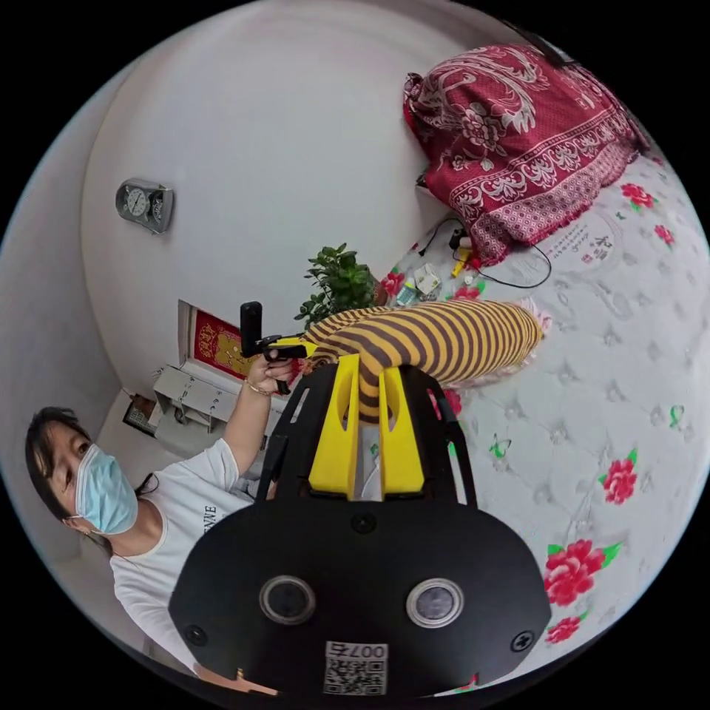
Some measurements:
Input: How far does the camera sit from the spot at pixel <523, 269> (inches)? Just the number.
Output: 15.4
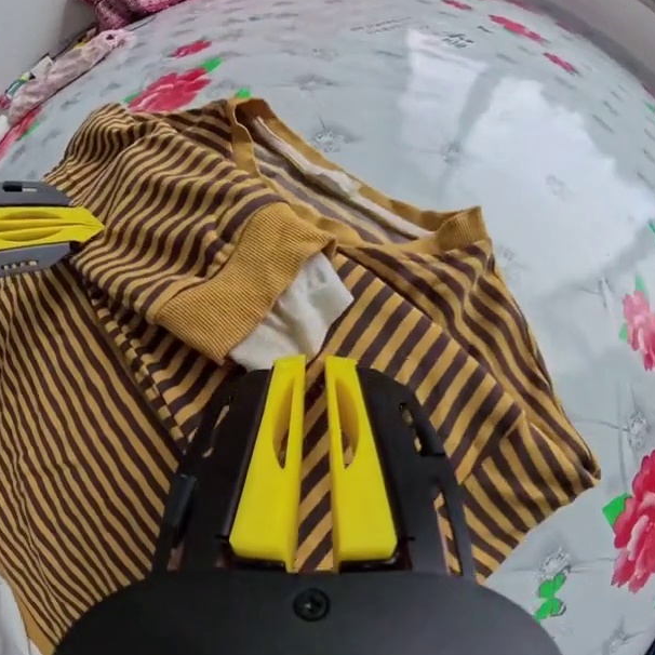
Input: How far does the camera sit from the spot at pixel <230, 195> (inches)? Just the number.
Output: 6.6
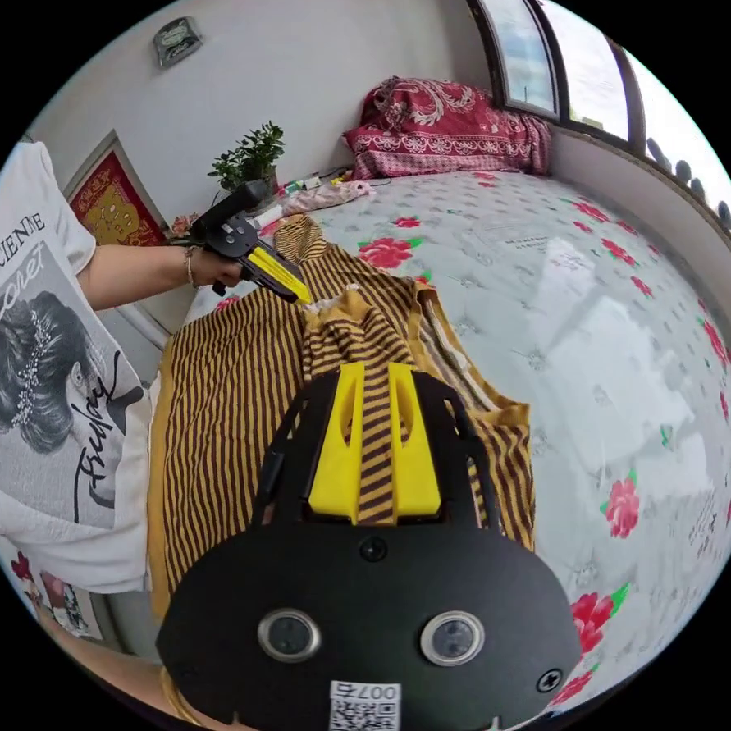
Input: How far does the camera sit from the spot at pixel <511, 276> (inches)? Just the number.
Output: 13.4
